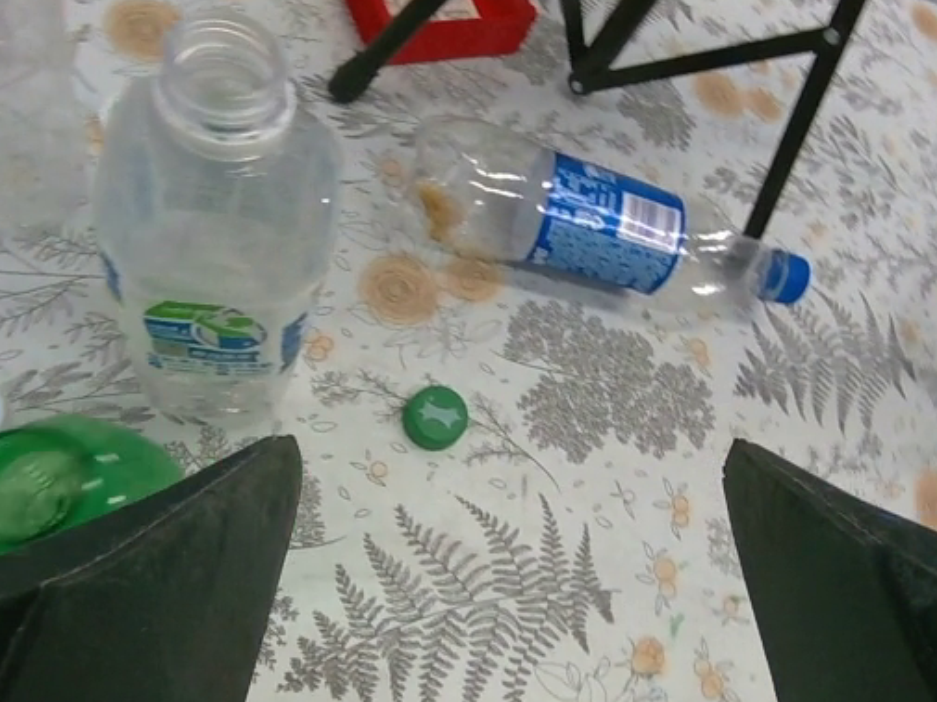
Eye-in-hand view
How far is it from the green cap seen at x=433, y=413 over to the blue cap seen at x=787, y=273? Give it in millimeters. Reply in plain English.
About 218 mm apart.
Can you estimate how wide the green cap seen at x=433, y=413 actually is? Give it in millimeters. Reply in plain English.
Approximately 31 mm.
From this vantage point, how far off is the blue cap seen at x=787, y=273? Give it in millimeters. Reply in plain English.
411 mm from the camera.
